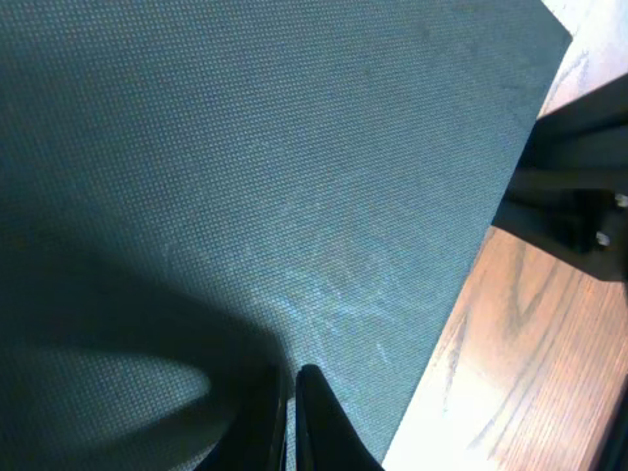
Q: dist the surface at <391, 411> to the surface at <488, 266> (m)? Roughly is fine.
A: Best guess: 0.18 meters.
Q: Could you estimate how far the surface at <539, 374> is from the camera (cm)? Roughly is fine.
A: Looks like 30 centimeters.
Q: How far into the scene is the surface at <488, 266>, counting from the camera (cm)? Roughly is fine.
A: Somewhere near 27 centimeters.
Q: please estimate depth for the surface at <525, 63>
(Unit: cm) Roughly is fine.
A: 12 centimeters, roughly.
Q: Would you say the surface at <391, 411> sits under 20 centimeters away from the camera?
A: Yep
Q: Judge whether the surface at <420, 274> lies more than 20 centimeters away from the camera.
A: Nope
